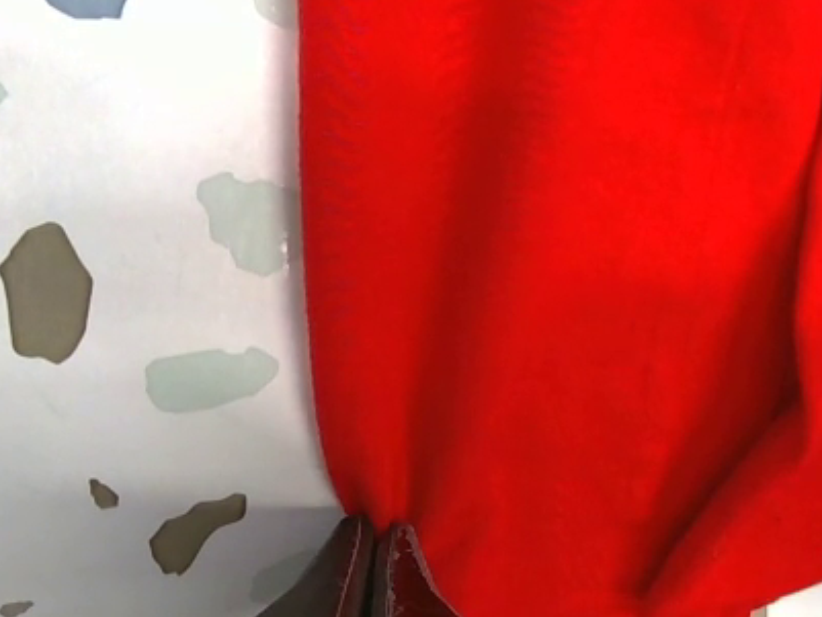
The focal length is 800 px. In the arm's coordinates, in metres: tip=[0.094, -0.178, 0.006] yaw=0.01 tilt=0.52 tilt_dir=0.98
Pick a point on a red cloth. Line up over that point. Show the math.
Red cloth: pixel (681, 195)
Where the gripper would land: (373, 536)
Offset right in the image ≈ 0.058 m
Offset up in the image ≈ 0.059 m
Image right, in the arm's axes = (cos(yaw), sin(yaw)) = (cos(0.01), sin(0.01)) = (1.000, 0.010)
Image up, in the arm's axes = (-sin(yaw), cos(yaw)) = (-0.010, 1.000)
Move = offset right · image right + offset up · image up = 0.058 · (1.000, 0.010) + 0.059 · (-0.010, 1.000) = (0.057, 0.060) m
New position = tip + move = (0.094, -0.178) + (0.057, 0.060) = (0.151, -0.118) m
Length of the move = √(0.057² + 0.060²) = 0.083 m
Lined up to begin with (within 0.02 m)? 0.083 ≥ 0.02, so no
